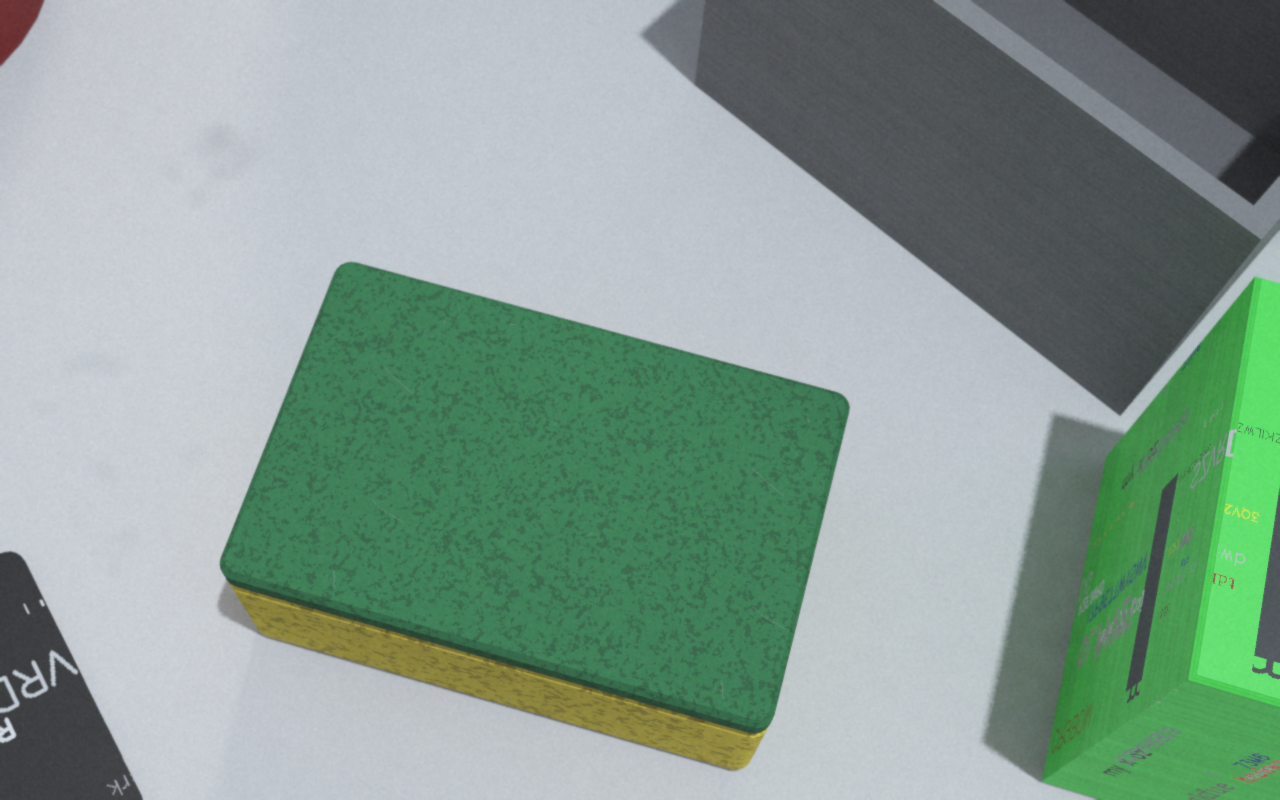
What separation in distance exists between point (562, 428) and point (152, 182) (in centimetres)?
11.0

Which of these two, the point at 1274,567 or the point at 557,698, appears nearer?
the point at 1274,567

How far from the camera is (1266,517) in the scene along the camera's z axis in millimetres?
226

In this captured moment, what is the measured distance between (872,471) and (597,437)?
0.063 meters

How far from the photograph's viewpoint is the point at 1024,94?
26.4 centimetres

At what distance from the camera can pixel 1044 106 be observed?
10.34 inches

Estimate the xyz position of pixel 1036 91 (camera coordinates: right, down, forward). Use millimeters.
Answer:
(62, -49, 261)

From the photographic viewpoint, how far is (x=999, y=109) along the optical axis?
0.271 m

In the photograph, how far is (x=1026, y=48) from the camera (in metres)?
0.261

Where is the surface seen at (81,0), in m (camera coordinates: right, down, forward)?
(-0.114, -0.081, 0.339)

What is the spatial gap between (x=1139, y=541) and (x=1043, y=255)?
56 mm

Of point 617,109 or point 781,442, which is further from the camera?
point 617,109

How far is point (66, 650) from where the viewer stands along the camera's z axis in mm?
285

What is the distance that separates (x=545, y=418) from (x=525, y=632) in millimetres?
35

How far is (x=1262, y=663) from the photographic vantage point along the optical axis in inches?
8.56

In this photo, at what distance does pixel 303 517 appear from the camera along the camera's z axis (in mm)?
259
